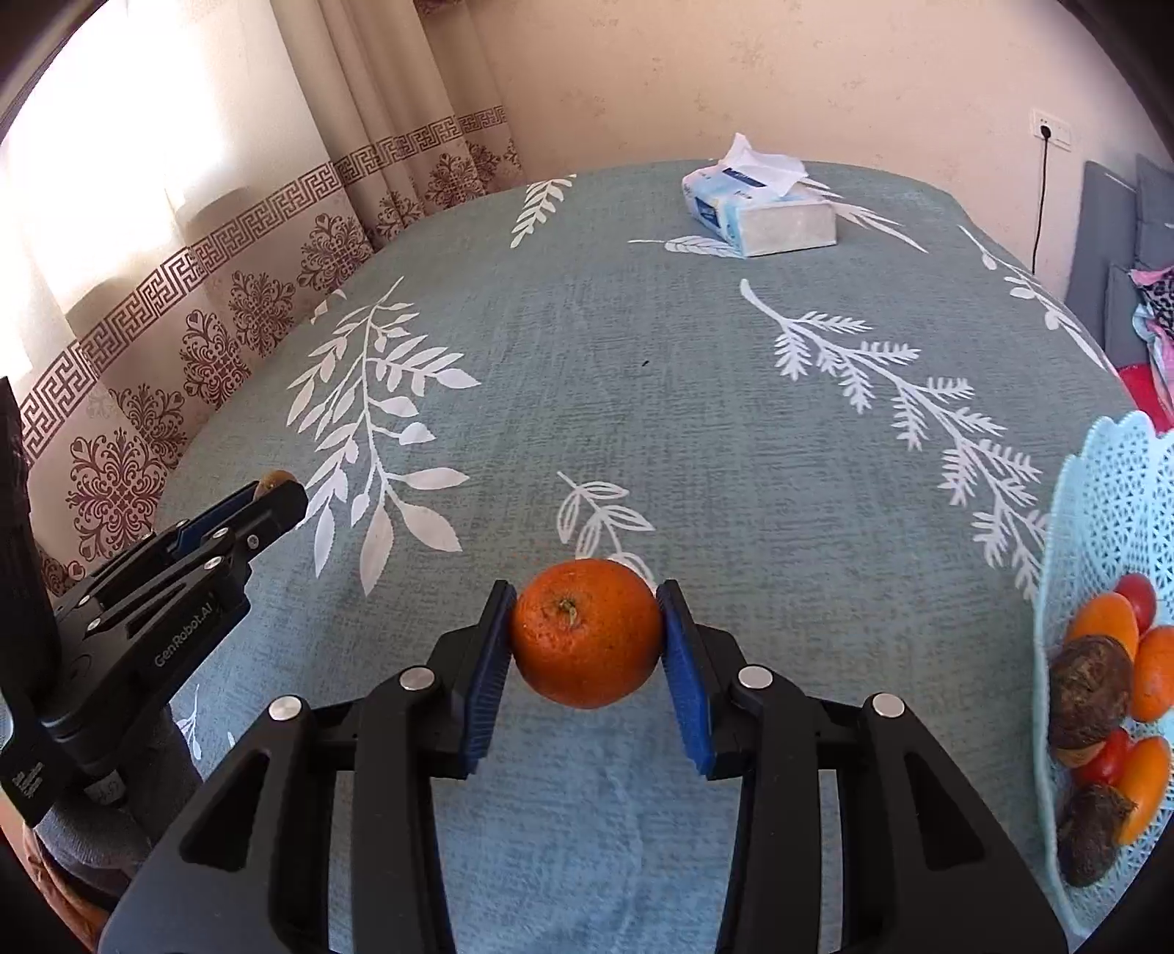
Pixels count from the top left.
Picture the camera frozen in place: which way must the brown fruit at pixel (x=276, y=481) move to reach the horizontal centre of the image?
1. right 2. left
1
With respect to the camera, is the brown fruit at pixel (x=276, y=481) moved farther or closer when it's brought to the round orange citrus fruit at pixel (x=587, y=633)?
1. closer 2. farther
1
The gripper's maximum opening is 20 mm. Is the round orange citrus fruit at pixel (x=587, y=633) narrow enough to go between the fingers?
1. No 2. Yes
1
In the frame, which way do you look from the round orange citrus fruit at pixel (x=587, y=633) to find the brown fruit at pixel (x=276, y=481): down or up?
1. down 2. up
2
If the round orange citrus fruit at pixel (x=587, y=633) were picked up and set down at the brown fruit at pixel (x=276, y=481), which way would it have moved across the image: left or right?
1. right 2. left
2
